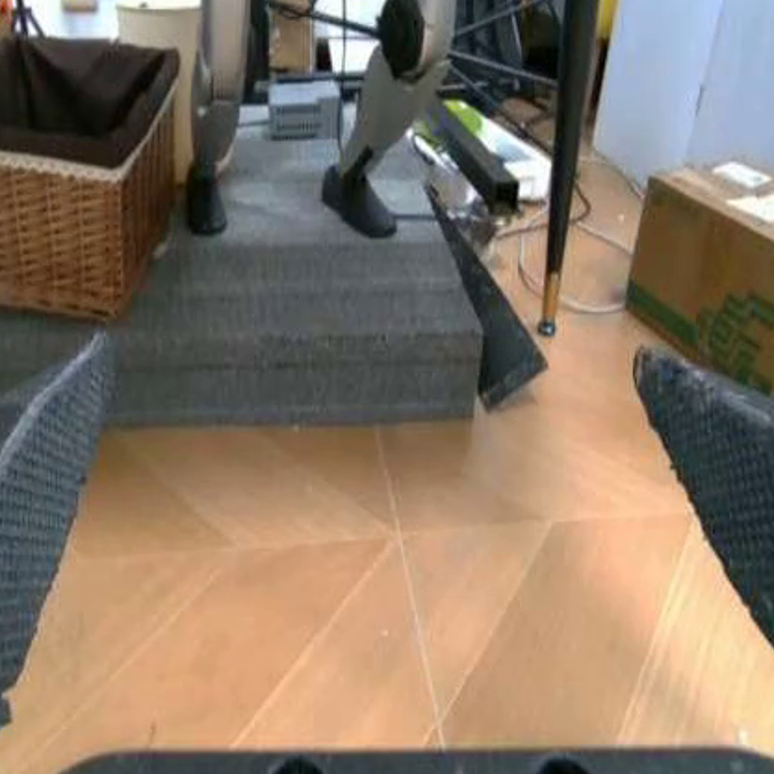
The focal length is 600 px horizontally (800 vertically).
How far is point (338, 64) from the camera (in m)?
2.100
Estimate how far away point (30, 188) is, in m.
0.829
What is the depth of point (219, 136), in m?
0.984
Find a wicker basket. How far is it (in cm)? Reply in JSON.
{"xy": [23, 231], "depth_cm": 85.5}
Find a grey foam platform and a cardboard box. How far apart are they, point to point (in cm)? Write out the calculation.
Grey foam platform: pixel (283, 320), depth ≈ 90.5 cm
Cardboard box: pixel (735, 286), depth ≈ 92.5 cm
Gap across the image ≈ 71.1 cm
Depth gap = 92.5 - 90.5 = 2.0 cm
Straight-line distance = sqrt(gap across the image^2 + depth gap^2) = sqrt(71.1^2 + 2.0^2) = 71.1 cm
